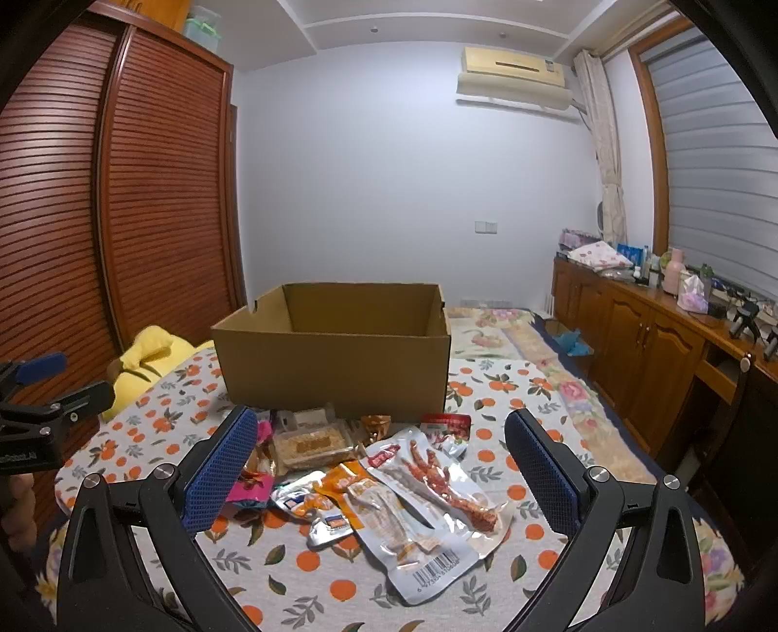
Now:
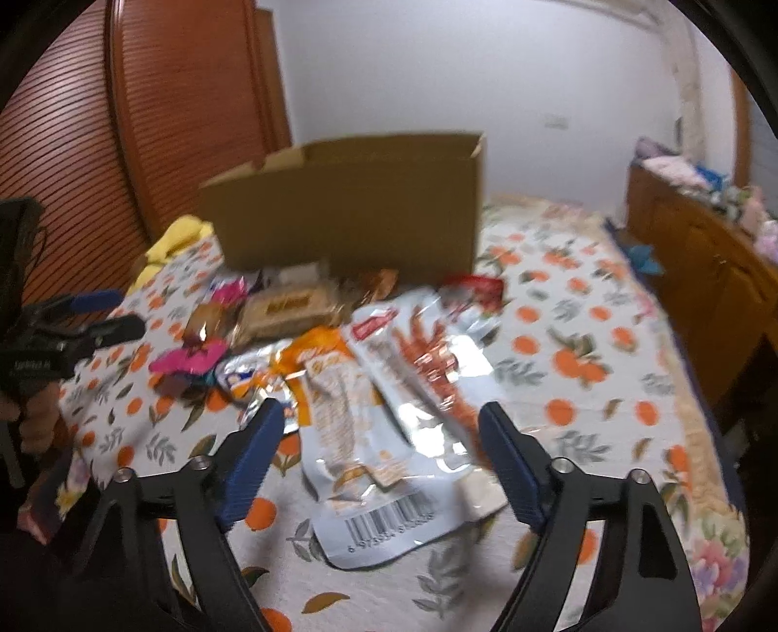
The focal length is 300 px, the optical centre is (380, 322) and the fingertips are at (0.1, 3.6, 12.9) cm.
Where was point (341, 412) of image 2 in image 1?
[386, 516]
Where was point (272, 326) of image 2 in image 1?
[304, 461]
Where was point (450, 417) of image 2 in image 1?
[452, 508]
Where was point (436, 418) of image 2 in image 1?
[442, 510]
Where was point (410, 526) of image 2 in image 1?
[447, 569]
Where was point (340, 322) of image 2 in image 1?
[356, 455]
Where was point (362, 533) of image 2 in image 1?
[423, 578]
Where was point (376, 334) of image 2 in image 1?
[388, 463]
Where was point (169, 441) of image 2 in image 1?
[239, 554]
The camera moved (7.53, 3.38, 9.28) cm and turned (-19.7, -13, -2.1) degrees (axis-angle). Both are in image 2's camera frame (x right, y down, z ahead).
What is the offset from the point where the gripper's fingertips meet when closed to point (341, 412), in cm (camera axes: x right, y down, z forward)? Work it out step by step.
Same point in image 1: (386, 516)
Lens distortion: significant, but it mostly cancels in the depth
With the camera's turn undone = (386, 516) rotated by (19.7, 13, 2.1) degrees = (446, 396)
Parallax in x = 446 − 341 = 105 px
Pixels from centre = 446 − 380 = 66 px
Depth = (focal length × move right − pixels from centre × move ahead) ÷ parallax = (300 × 7.53 − 66 × 9.28) ÷ 105 = (2259 − 612.48) ÷ 105 = 1646.52 ÷ 105 = 15.7 cm
Right of the camera ≈ -2.1 cm
Down from the camera ≈ 4.9 cm
Offset = (right, down, depth) − fingertips = (-2.1, 4.9, 15.7) − (0.1, 3.6, 12.9) = (-2.2, 1.3, 2.8) cm
Would closing now pinch that exact spot? no
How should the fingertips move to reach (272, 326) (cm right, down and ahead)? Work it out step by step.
Same point in image 1: (304, 461)
Lens distortion: significant, but it mostly cancels in the depth
With the camera's turn undone = (304, 461) rotated by (19.7, 13, 2.1) degrees = (375, 345)
Parallax in x = 375 − 272 = 103 px
Pixels from centre = 375 − 380 = -5 px
Depth = (focal length × move right − pixels from centre × move ahead) ÷ parallax = (300 × 7.53 − (-5) × 9.28) ÷ 103 = (2259 − (-46.4)) ÷ 103 = 2305.4 ÷ 103 = 22.4 cm
Right of the camera ≈ -8.5 cm
Down from the camera ≈ 0.3 cm
Offset = (right, down, depth) − fingertips = (-8.5, 0.3, 22.4) − (0.1, 3.6, 12.9) = (-8.6, -3.3, 9.5) cm
Would closing now pinch that exact spot? no
